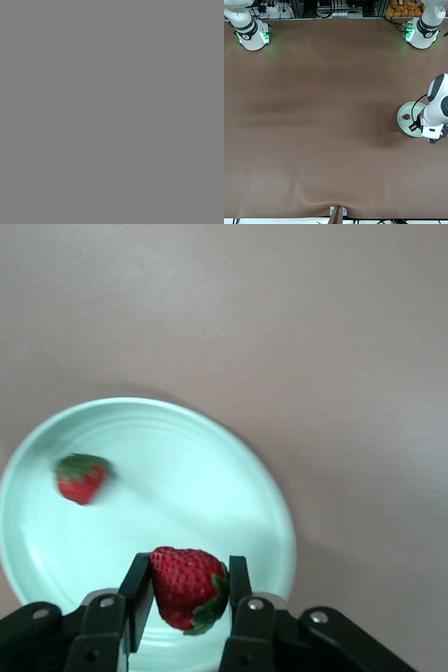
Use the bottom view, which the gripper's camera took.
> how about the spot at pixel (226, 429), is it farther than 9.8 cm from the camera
Yes
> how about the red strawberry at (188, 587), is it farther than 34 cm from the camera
No
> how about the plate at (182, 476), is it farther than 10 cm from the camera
Yes
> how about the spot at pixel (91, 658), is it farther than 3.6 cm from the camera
Yes
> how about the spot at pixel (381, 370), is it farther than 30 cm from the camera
No
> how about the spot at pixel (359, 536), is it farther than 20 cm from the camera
Yes
